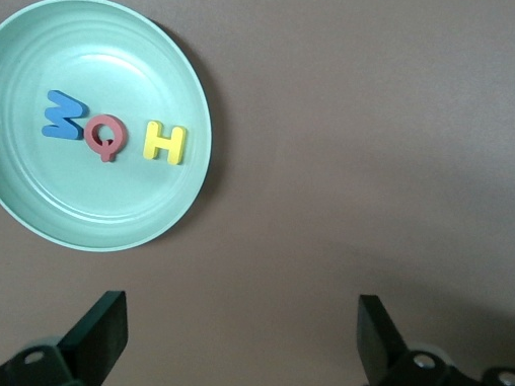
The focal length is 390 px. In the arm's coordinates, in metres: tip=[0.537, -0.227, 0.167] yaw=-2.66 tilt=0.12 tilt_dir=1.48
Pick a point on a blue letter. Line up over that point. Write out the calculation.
Blue letter: at (64, 116)
Where the gripper would land: (268, 200)
Gap right in the image ≈ -0.166 m
Gap up in the image ≈ 0.075 m
Image right, in the arm's axes = (cos(yaw), sin(yaw)) = (cos(-2.66), sin(-2.66)) = (-0.886, -0.463)
Image up, in the arm's axes = (-sin(yaw), cos(yaw)) = (0.463, -0.886)
Move = gap right · image right + gap up · image up = -0.166 · (-0.886, -0.463) + 0.075 · (0.463, -0.886) = (0.182, 0.010) m
New position = tip + move = (0.537, -0.227) + (0.182, 0.010) = (0.719, -0.217) m
Distance to move = √(0.182² + 0.010²) = 0.182 m
Already lined up (within 0.02 m)? 0.182 ≥ 0.02, so no
